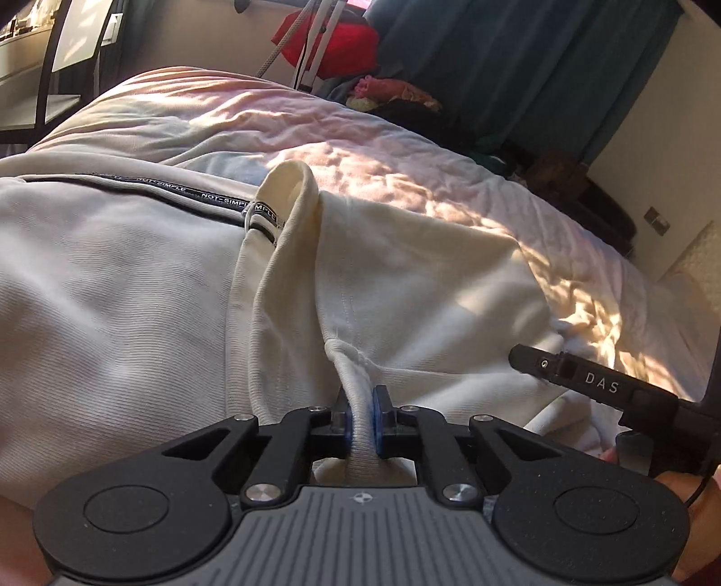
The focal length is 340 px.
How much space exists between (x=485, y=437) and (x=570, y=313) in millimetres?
439

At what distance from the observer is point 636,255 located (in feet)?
4.246

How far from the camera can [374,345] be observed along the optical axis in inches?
7.17

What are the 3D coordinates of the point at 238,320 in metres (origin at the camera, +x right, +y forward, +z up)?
(-0.062, 0.156, -0.002)

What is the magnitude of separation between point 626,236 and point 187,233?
191.5 cm

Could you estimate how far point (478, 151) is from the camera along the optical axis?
3.855 ft

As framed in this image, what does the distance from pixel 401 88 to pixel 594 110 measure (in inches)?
48.62

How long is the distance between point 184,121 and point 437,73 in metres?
1.434

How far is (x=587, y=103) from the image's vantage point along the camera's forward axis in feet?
4.330

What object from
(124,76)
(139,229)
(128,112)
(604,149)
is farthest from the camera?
(604,149)

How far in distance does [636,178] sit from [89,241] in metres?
2.157

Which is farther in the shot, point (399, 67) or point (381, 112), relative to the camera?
point (399, 67)

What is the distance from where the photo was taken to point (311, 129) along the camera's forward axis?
444 mm

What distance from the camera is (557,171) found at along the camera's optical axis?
1393mm

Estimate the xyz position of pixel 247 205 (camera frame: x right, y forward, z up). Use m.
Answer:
(-0.087, 0.229, 0.081)

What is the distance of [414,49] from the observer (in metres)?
1.154

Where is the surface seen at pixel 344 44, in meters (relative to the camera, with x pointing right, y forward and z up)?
(-0.076, 0.944, 1.003)

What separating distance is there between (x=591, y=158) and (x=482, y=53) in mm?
982

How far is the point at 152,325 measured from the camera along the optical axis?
0.129m

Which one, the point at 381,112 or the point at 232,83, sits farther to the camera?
the point at 381,112

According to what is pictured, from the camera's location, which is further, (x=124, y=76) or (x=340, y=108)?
(x=124, y=76)

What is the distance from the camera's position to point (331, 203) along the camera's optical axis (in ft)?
0.703

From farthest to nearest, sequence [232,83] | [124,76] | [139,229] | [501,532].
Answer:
[124,76]
[232,83]
[139,229]
[501,532]
